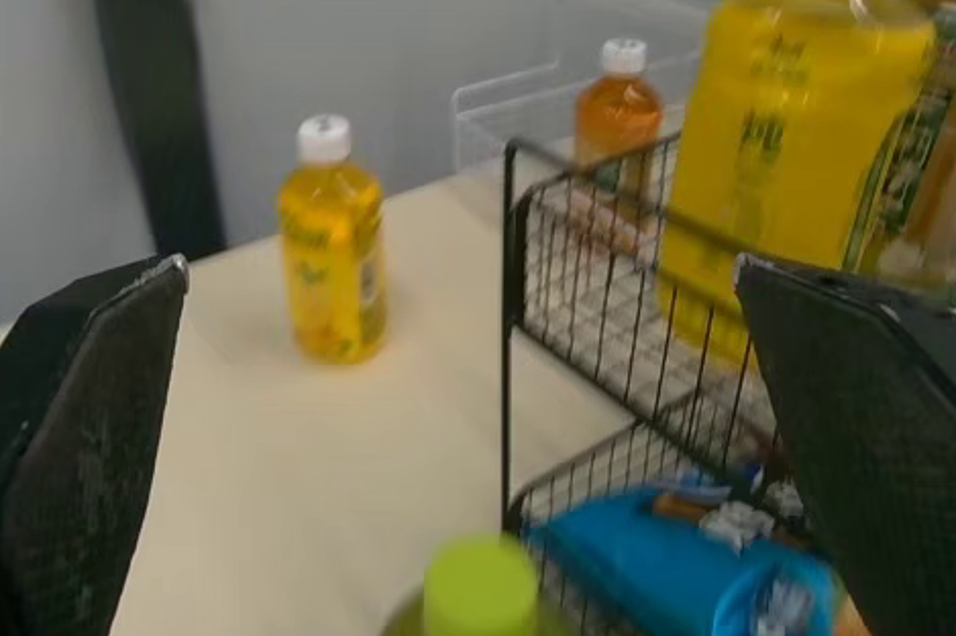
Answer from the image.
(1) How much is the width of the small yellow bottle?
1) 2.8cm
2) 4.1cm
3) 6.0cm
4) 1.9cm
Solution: 3) 6.0cm
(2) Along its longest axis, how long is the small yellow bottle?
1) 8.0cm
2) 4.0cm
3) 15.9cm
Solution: 3) 15.9cm
